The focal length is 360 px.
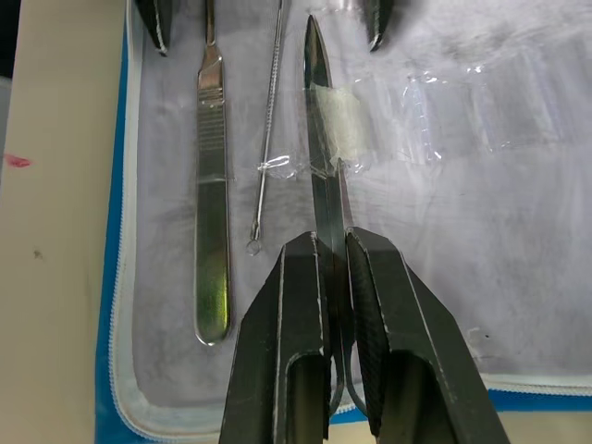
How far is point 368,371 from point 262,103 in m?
0.087

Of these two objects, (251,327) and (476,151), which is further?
(476,151)

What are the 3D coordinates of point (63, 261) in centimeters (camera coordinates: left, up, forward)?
(7.2, -1.3, 11.1)

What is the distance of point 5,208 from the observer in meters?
0.116

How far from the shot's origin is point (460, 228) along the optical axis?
4.20 inches

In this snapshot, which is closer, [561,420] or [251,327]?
[251,327]

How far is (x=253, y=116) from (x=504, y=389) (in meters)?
0.108

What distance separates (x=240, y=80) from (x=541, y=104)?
0.098 m

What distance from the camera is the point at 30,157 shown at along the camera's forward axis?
120mm

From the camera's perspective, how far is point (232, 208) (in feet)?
0.361

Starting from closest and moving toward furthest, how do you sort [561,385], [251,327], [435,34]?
1. [251,327]
2. [561,385]
3. [435,34]

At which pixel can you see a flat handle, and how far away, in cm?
(212, 185), 11.1 cm

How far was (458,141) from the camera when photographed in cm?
11.4

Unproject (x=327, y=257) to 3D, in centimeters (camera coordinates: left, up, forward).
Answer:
(-0.9, -1.1, 9.9)

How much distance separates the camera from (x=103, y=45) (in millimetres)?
130

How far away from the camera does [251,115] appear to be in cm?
11.7

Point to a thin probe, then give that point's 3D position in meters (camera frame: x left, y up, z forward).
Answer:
(270, 120), at (0.008, 0.031, 0.116)

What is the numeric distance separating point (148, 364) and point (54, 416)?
3.1 cm

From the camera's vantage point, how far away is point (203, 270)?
4.14 inches
